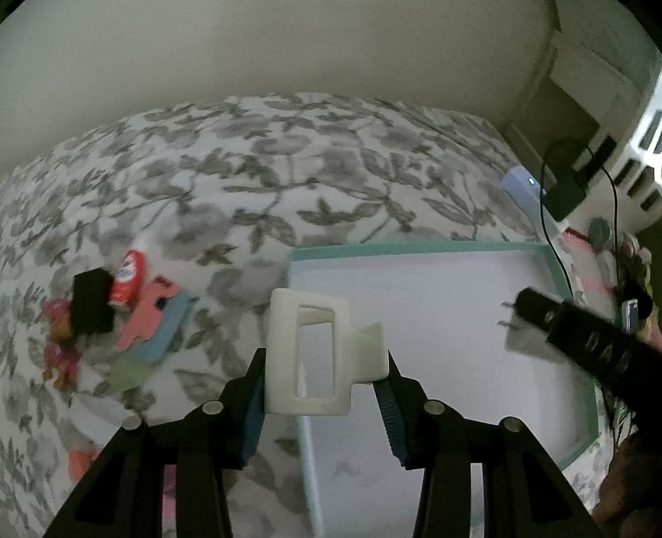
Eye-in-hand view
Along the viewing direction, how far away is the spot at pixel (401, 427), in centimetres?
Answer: 7.1 cm
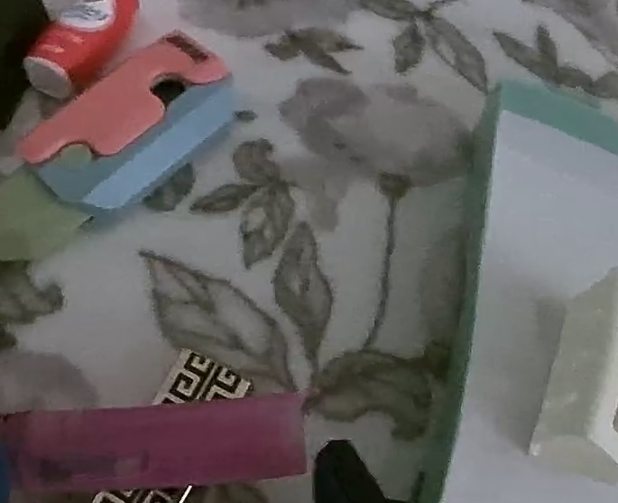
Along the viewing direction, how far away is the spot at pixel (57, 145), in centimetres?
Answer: 15.2 cm
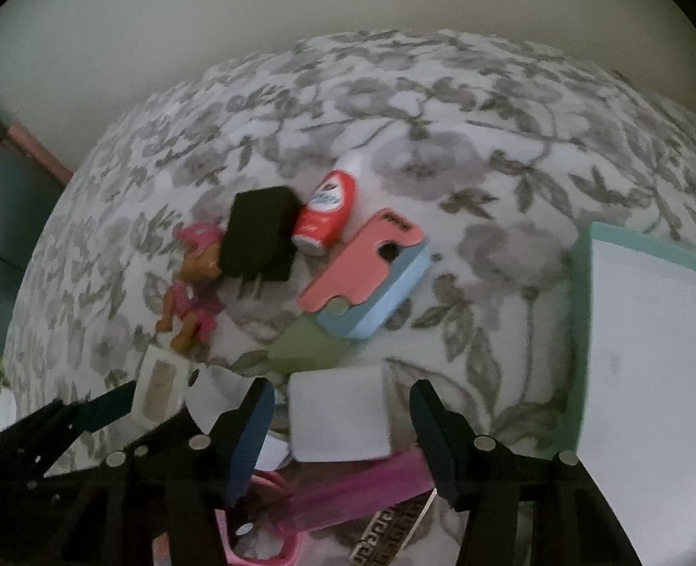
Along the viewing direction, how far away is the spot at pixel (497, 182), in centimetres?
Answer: 16.8 cm
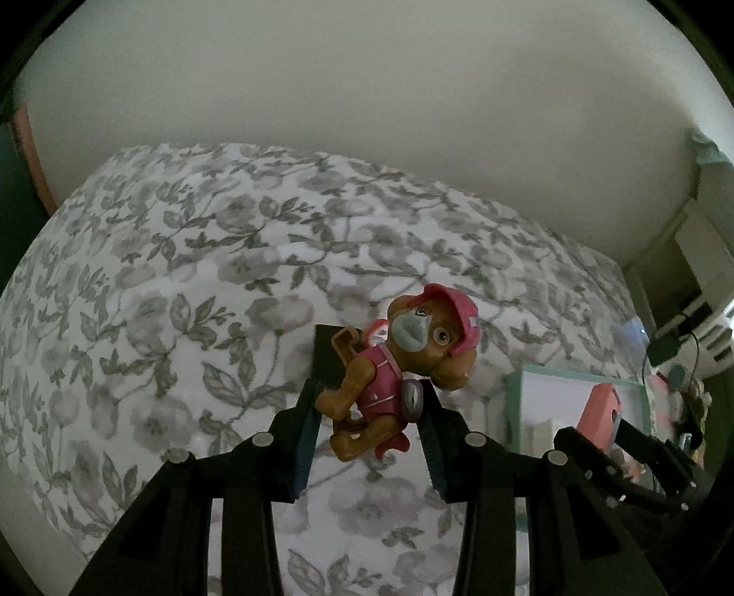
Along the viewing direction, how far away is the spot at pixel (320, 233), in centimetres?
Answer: 34.1 cm
